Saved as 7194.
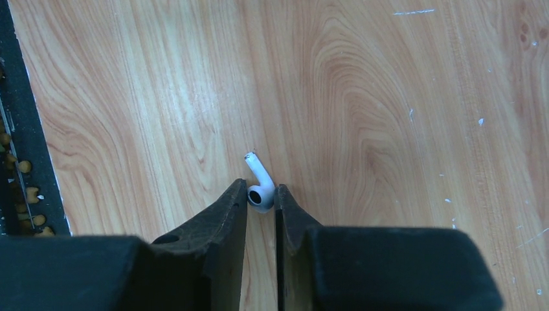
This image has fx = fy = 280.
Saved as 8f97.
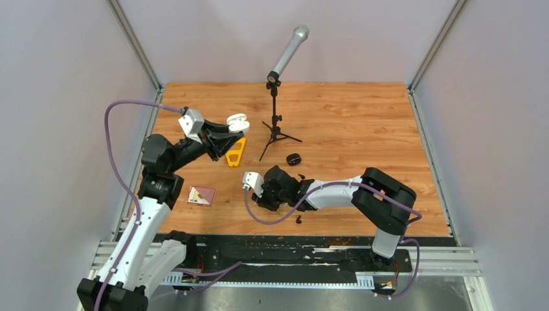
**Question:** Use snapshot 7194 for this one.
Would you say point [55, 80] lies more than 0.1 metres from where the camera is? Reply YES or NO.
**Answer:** YES

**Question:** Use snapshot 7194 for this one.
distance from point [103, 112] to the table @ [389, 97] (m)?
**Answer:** 0.157 metres

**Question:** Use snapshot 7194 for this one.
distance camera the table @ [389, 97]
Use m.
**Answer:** 0.153 metres

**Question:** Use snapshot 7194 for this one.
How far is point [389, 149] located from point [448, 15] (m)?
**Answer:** 0.080 metres

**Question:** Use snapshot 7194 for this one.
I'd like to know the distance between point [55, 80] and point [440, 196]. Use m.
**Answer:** 0.222 metres

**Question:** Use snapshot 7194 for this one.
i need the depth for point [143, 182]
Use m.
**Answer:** 0.152 metres

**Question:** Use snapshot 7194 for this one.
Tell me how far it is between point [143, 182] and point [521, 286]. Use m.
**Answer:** 0.223 metres

